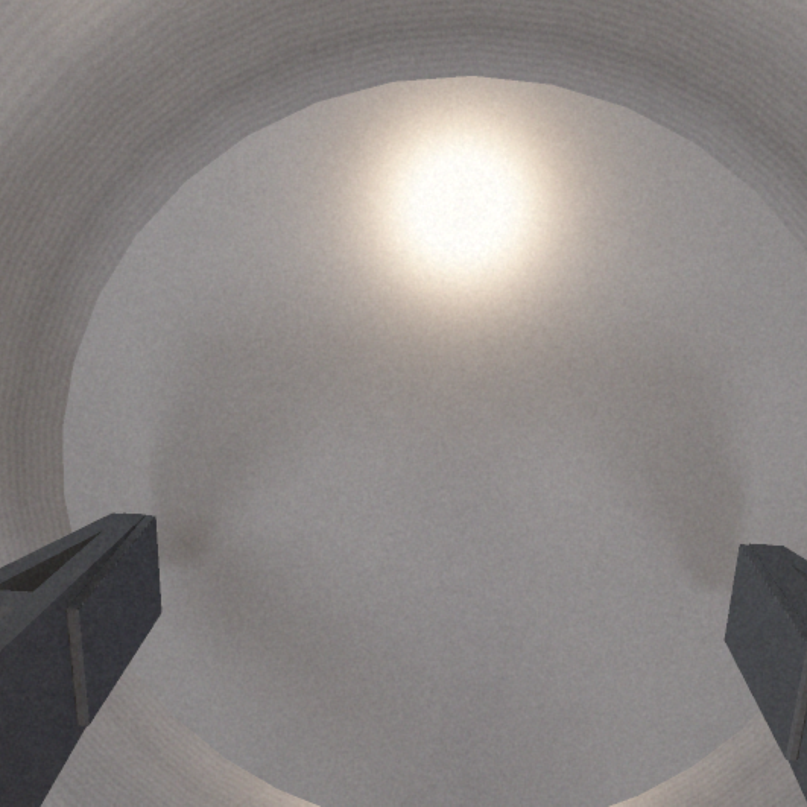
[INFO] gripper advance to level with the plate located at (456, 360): 0.8 cm
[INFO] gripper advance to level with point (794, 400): 0.9 cm
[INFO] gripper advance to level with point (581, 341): 0.9 cm
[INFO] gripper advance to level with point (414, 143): 0.9 cm
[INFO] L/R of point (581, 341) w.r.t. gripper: right
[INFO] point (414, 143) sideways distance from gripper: 0.4 cm to the left
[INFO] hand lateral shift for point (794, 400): 5.0 cm to the right
